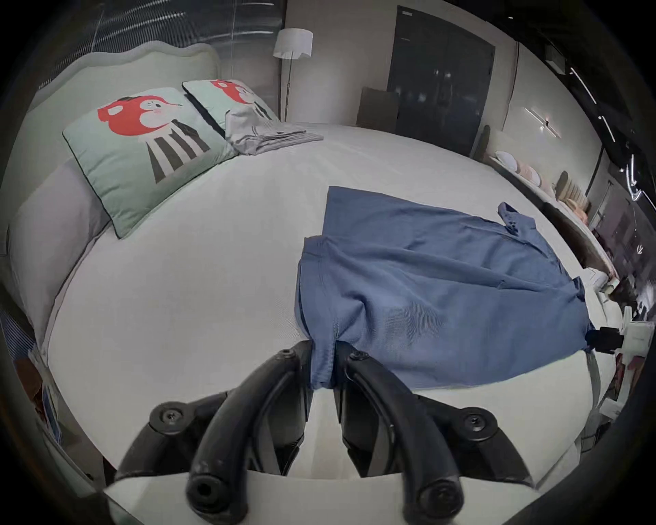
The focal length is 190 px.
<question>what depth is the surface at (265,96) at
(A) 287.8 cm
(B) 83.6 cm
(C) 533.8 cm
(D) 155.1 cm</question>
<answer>D</answer>
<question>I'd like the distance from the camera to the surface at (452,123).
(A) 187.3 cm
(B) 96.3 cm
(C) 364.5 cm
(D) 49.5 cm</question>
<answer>A</answer>
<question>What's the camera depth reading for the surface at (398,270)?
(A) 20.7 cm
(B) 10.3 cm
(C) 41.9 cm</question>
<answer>A</answer>
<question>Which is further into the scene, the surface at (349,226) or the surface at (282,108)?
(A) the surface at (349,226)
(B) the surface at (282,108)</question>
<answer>B</answer>
